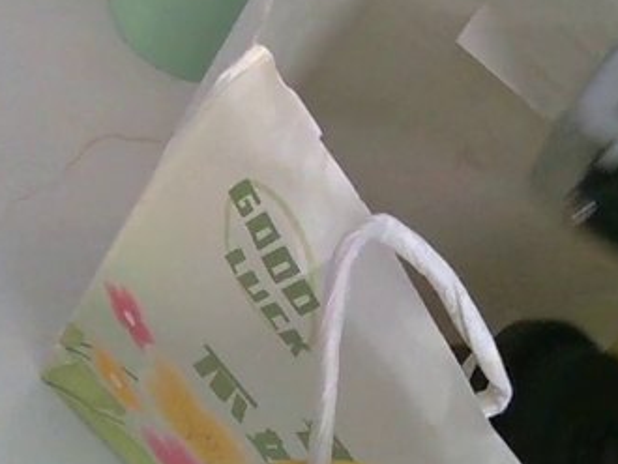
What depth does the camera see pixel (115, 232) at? Around 38.1 centimetres
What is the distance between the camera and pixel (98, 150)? Around 39.5 centimetres
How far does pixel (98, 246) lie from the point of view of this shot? Around 37.4 centimetres
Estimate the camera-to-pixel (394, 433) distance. Around 13.0 centimetres
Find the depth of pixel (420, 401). Around 12.3 centimetres
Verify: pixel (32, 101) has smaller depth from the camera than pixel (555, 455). No
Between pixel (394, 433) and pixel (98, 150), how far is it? Around 30.5 centimetres
